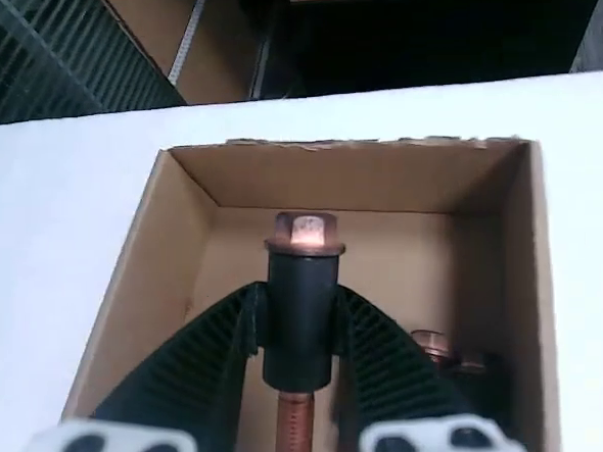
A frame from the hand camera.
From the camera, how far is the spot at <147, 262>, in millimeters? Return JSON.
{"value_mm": 208}
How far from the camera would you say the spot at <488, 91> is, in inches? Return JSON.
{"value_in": 9.6}
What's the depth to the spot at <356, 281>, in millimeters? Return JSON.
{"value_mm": 210}
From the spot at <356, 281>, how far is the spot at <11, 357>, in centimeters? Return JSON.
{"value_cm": 17.5}
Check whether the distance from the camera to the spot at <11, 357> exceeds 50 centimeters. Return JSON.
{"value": false}
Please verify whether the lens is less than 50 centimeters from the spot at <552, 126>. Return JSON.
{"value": true}
